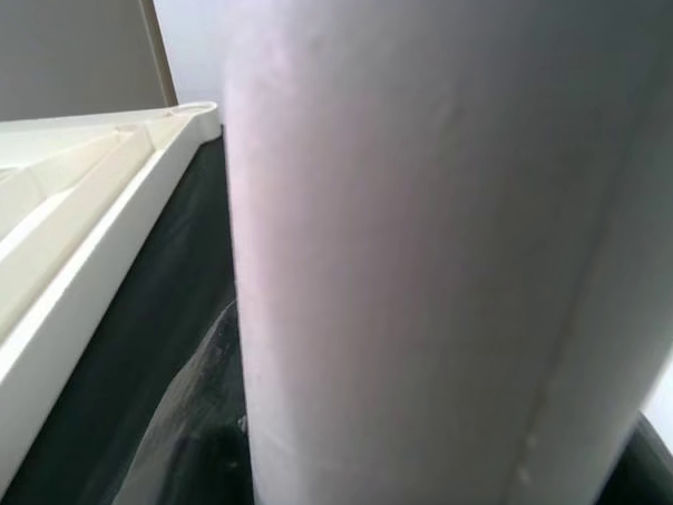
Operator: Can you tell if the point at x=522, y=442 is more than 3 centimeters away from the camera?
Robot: yes
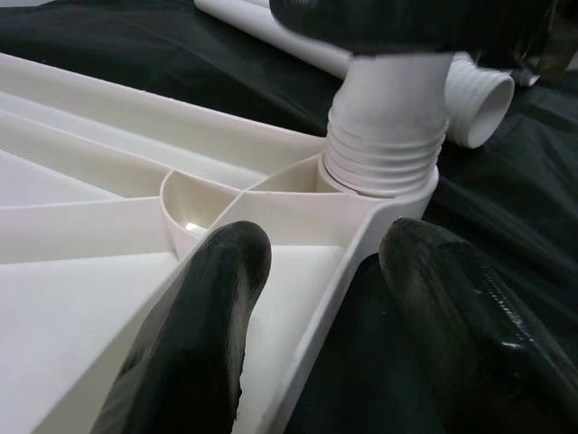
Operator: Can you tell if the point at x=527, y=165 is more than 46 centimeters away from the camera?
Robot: no
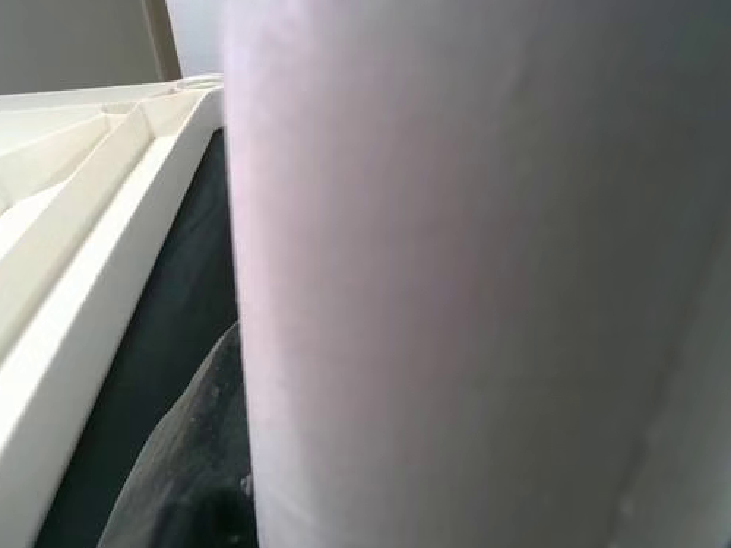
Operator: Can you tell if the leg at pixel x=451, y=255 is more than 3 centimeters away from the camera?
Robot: yes
